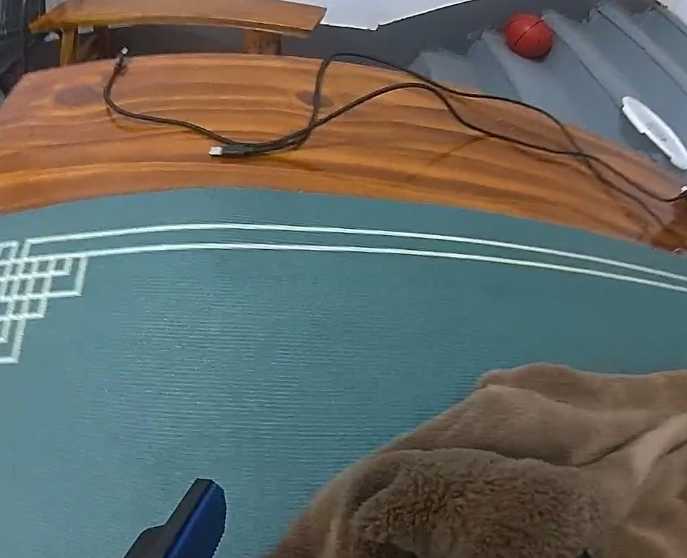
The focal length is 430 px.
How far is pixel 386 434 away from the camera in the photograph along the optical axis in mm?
205

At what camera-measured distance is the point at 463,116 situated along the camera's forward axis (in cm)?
38.8

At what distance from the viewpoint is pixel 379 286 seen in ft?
0.831

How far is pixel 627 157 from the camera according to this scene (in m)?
0.459

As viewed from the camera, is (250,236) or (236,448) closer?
(236,448)

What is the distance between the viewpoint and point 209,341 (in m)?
0.214

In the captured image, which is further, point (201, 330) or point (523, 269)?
point (523, 269)

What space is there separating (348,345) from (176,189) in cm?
15.1

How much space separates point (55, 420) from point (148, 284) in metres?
0.090

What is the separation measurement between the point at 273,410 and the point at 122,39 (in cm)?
168.3

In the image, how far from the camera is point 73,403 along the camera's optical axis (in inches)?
7.10

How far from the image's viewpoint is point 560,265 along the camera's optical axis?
0.302 m

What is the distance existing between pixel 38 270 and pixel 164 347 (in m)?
0.103

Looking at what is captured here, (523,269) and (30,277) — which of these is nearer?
(30,277)

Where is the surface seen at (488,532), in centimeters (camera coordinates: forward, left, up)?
(8.0, -3.3, -5.6)

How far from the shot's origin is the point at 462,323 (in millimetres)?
251

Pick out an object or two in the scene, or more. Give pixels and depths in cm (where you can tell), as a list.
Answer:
- wooden table (290, 119): 32.7 cm
- green mat (225, 349): 21.3 cm
- wooden bench (185, 17)
- red ball (527, 35): 139.7 cm
- brown fleece garment (542, 490): 8.4 cm

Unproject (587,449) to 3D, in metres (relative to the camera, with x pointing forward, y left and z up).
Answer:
(0.168, -0.116, -0.075)
